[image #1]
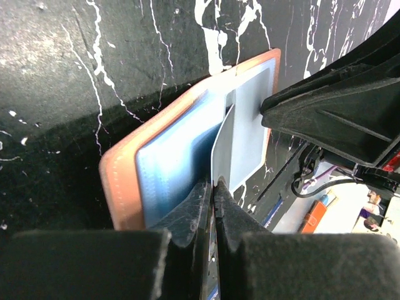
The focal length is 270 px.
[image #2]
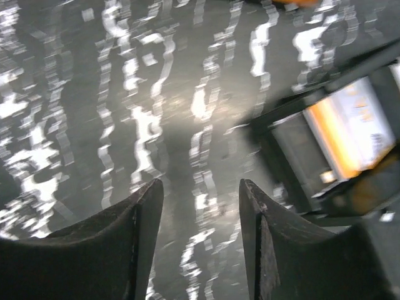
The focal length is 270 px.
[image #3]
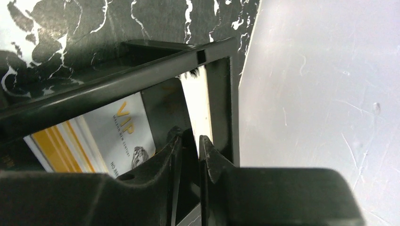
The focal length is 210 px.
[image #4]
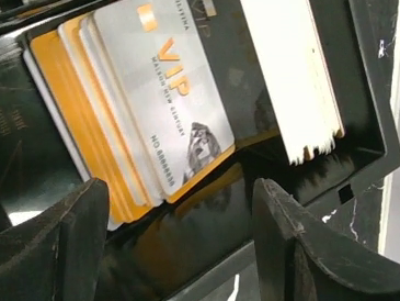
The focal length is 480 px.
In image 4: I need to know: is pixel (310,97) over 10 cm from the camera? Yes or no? yes
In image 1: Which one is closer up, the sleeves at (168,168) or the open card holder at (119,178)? the open card holder
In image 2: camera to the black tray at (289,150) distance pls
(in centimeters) 25.0 cm
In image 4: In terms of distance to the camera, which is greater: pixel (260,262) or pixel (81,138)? pixel (81,138)
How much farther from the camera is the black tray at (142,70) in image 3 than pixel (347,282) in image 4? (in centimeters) 3.0 cm
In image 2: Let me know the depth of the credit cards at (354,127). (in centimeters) 26.8 cm
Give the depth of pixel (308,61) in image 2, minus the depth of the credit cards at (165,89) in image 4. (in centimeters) 6.8 cm
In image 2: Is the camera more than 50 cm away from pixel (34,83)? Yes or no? no
